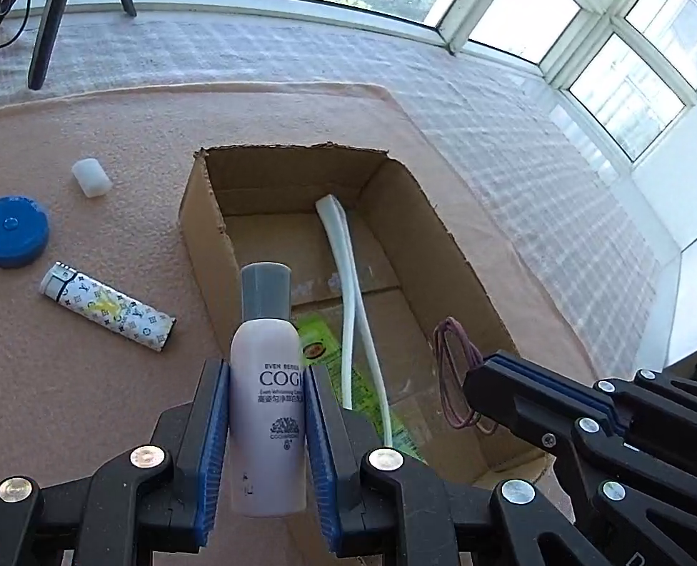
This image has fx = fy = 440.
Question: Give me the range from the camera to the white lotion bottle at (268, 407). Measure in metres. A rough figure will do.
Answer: Approximately 0.11 metres.

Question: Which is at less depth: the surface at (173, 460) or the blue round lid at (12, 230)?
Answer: It's the surface at (173, 460).

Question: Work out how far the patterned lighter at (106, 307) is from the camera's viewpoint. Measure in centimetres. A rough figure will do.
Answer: I'd estimate 22 centimetres.

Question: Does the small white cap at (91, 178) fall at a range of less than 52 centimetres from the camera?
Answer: Yes.

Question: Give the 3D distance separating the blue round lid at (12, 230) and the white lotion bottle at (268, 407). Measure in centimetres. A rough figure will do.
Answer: Roughly 21 centimetres.

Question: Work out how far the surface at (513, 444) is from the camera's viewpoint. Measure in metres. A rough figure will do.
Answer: Looks like 0.28 metres.

